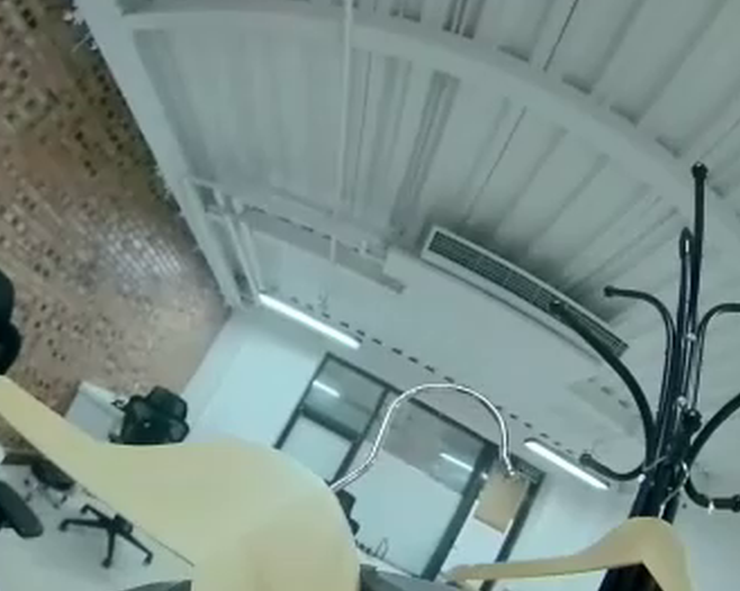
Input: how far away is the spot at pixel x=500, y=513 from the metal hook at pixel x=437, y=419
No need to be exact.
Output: 2.2 metres
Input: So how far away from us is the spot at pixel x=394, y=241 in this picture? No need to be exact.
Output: 3.6 metres
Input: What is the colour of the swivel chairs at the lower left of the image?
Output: Black
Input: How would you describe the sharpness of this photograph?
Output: The photograph is somewhat soft, with limited fine detail.
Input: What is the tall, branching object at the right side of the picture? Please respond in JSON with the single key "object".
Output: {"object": "coat stand"}
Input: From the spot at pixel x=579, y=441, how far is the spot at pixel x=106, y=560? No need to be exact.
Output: 6.6 metres
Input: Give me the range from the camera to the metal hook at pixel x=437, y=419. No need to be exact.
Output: 6.3 metres
